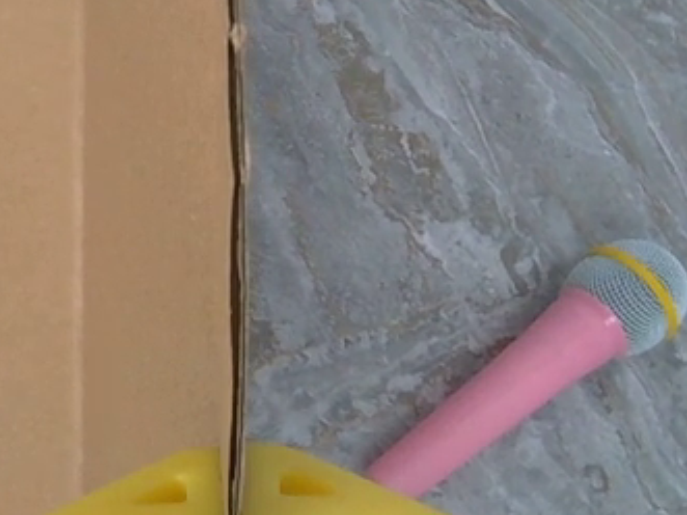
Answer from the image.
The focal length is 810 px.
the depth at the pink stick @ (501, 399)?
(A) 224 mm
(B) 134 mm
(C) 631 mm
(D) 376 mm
(D)
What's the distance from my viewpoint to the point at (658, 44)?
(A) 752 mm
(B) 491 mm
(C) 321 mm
(B)
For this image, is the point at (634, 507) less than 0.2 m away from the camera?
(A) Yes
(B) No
(B)
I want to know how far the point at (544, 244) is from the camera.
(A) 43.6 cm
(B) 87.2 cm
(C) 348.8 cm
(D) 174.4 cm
(A)
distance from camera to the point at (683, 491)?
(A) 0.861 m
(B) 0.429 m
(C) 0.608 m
(B)
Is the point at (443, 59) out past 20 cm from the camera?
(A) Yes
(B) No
(A)
